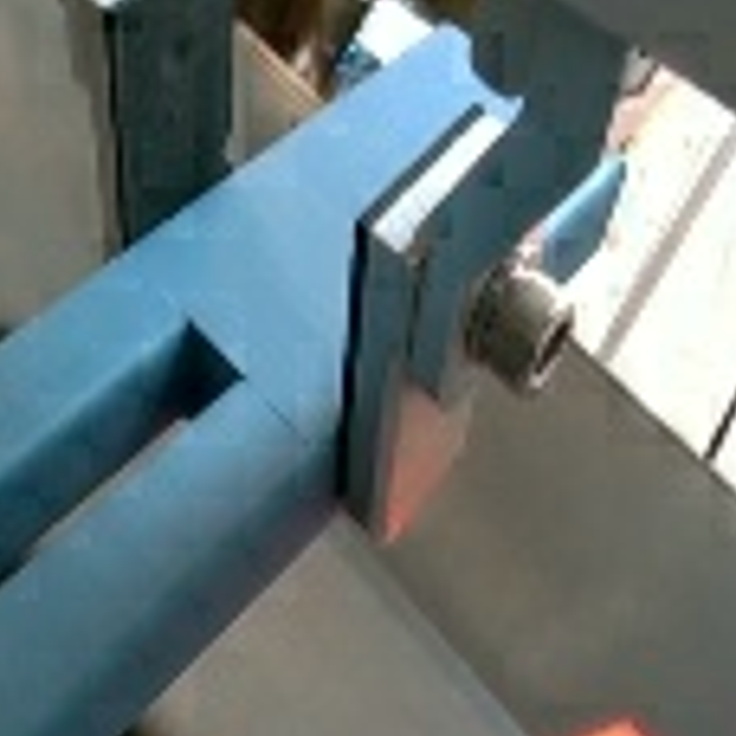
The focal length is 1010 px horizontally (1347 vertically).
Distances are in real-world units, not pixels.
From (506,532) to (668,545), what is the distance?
8.6 centimetres

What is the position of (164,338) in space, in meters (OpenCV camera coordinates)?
(-0.040, -0.004, 0.198)

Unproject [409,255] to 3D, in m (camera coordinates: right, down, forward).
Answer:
(0.006, -0.012, 0.156)

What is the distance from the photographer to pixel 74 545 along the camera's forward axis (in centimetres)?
16.9

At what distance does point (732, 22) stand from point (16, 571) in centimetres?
13.7

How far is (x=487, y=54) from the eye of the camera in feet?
0.55

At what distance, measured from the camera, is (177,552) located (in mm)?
172

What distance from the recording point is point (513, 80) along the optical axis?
16.5cm

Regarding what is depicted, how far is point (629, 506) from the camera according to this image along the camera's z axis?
575mm

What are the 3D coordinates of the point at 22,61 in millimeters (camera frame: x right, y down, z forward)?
(-165, -110, 479)

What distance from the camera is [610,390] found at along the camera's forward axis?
59.4 cm

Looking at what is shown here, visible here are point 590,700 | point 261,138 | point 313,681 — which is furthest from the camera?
point 261,138

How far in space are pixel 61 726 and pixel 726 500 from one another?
475 mm

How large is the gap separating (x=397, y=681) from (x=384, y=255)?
0.35 metres

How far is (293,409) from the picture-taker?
193mm

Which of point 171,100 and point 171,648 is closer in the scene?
point 171,648

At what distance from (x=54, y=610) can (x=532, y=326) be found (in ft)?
0.28

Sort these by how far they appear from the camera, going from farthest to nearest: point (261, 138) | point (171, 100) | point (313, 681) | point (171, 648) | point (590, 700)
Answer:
point (261, 138) → point (590, 700) → point (313, 681) → point (171, 100) → point (171, 648)

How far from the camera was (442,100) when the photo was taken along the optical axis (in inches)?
10.04

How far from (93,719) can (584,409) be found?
0.47m

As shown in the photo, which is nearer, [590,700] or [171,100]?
[171,100]

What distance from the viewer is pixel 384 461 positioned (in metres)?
0.18
